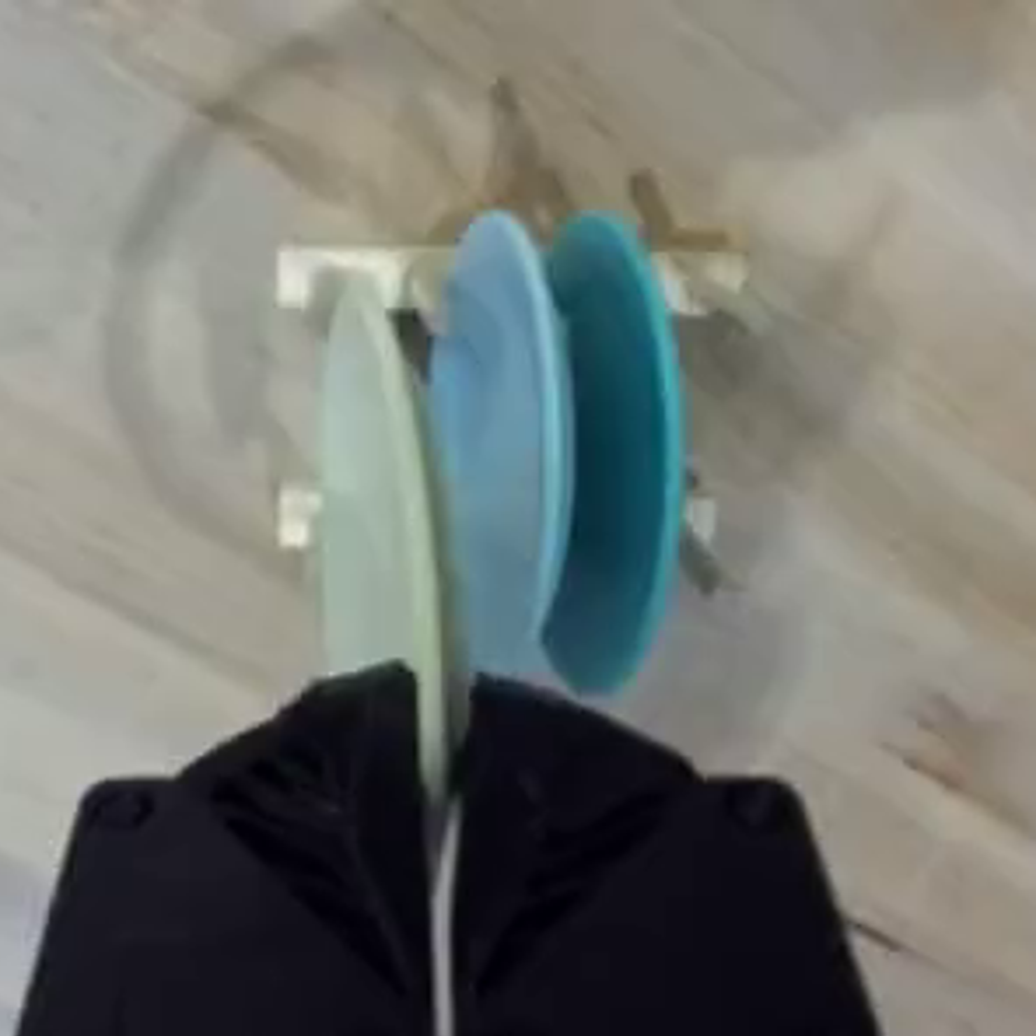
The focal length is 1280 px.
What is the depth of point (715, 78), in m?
0.339
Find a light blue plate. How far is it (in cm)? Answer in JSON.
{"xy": [495, 442], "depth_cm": 29.5}
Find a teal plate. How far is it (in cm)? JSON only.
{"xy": [617, 442], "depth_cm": 27.5}
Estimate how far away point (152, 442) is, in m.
0.368
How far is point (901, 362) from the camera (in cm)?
37.1
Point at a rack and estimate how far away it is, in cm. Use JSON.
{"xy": [306, 274], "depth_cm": 33.6}
